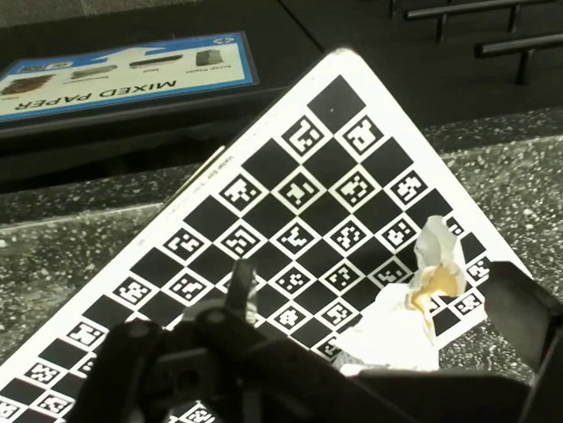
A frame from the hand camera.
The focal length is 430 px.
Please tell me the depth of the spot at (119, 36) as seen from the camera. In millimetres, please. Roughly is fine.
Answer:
641 mm
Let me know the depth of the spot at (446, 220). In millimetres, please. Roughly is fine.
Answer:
231 mm
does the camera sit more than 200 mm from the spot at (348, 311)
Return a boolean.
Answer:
true
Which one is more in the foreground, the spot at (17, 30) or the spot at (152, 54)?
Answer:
the spot at (152, 54)
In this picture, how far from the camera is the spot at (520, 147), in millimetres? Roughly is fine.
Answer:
219 mm
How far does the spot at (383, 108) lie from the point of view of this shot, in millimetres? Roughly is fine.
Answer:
189 mm
